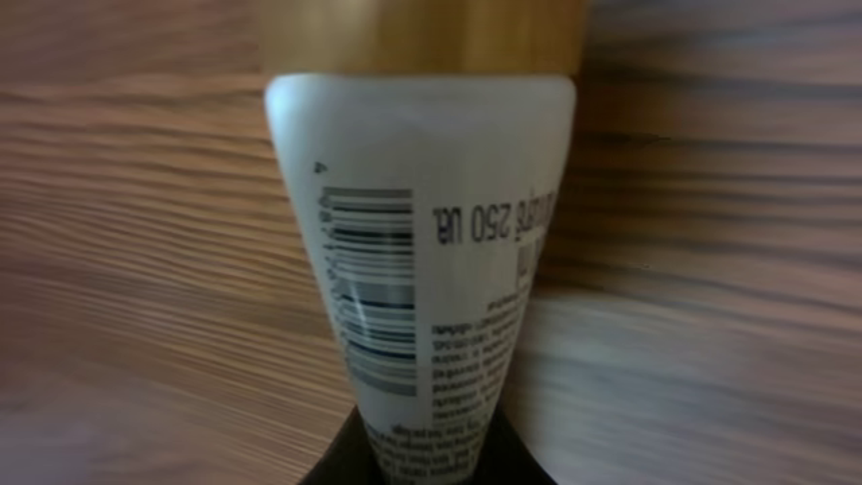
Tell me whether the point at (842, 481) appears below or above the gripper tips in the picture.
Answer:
Below.
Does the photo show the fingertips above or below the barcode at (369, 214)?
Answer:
Below.
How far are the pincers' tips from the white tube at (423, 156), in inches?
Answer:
Roughly 2.4 inches.
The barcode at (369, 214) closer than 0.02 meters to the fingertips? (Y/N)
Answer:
N
